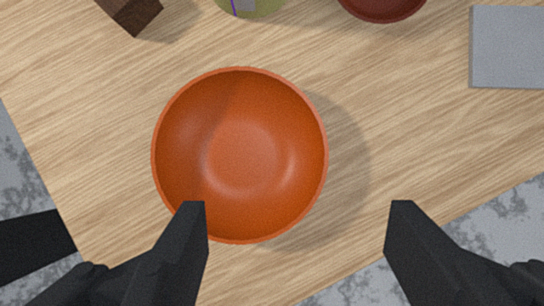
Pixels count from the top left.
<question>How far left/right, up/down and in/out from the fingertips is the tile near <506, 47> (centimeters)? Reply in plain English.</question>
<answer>17.7 cm to the right, 5.4 cm up and 16.0 cm forward in the gripper frame.</answer>
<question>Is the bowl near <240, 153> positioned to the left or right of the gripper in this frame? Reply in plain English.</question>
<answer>Hmm, left.</answer>
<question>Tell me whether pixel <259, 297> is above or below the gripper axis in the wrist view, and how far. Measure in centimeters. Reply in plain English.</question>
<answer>Target offset 13.1 cm down.</answer>
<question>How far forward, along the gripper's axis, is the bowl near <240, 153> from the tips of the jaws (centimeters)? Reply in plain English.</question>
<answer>The bowl near <240, 153> is 13.2 cm ahead.</answer>
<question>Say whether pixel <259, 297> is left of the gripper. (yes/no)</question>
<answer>yes</answer>
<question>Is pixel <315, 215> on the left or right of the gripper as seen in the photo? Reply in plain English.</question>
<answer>Going by the photo, right.</answer>
